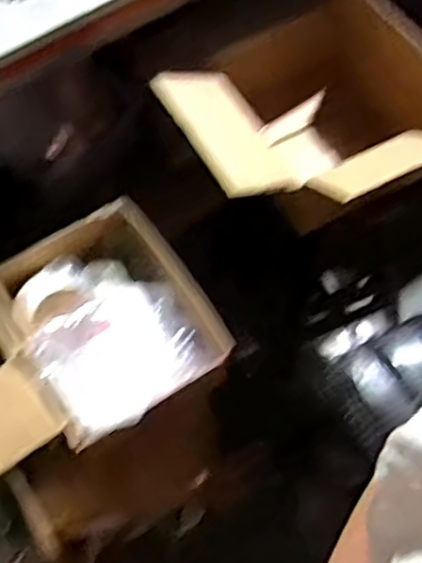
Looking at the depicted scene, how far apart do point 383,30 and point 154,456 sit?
90.3cm

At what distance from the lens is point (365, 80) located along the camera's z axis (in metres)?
1.151

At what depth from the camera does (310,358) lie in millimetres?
1479

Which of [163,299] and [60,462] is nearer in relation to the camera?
[163,299]

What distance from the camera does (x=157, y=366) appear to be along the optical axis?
3.524 feet

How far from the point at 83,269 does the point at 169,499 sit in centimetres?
57.7

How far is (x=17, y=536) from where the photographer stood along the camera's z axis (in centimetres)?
127.7

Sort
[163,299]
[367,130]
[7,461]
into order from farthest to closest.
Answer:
[367,130] → [163,299] → [7,461]

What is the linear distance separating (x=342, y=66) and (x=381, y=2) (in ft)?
0.625

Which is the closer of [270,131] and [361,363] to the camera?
[361,363]

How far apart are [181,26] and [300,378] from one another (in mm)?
745

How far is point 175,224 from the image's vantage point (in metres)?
1.508

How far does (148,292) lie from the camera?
42.44 inches

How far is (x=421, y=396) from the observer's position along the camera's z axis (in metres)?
0.920

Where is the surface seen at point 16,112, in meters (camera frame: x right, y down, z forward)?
(-0.368, -0.315, 1.341)

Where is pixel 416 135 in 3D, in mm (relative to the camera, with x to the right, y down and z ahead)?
(296, -208, 1033)

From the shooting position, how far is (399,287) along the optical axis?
1.432 m

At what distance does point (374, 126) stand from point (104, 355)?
59.8 cm

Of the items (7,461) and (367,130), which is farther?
(367,130)

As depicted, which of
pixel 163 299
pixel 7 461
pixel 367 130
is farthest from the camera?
pixel 367 130

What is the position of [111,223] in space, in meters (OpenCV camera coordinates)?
(-0.154, -0.087, 1.086)

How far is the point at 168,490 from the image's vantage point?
141.5 cm

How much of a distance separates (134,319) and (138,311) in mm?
16
